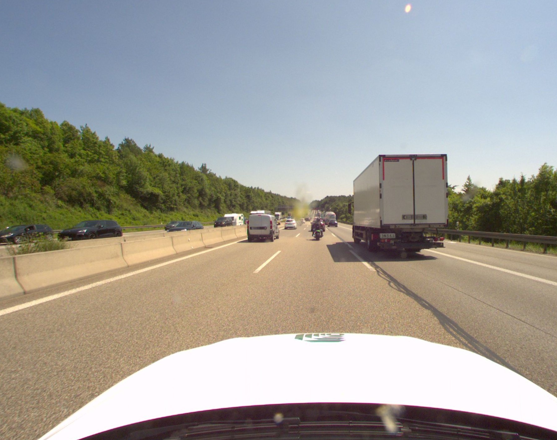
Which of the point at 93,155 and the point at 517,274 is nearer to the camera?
the point at 517,274

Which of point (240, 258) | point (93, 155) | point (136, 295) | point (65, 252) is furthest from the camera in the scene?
point (93, 155)

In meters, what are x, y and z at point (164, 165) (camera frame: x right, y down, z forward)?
(-27.40, -13.31, 79.64)

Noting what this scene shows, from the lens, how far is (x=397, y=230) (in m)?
11.8

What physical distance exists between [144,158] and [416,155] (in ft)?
230

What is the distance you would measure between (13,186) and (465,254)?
157 ft

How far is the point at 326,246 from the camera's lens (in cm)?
1672

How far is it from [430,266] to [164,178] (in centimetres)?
6855

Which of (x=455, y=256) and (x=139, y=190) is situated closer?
(x=455, y=256)

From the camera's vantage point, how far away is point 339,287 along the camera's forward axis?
21.9ft

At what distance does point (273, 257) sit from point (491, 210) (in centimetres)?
2057

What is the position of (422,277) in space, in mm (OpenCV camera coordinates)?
(3671, 1443, 7268)

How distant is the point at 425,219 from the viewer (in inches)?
411

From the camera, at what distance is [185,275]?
877cm

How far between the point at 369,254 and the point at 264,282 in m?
6.58

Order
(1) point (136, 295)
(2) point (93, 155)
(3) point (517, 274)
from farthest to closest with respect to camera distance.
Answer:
(2) point (93, 155), (3) point (517, 274), (1) point (136, 295)

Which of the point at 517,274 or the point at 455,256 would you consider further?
the point at 455,256

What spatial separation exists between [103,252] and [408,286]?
8.78 m

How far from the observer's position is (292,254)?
13244 mm

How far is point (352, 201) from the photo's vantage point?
63.7 ft

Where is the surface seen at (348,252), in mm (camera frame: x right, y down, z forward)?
(3233, 1455, 13367)

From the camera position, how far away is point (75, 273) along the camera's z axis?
339 inches

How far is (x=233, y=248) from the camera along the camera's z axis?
53.6ft
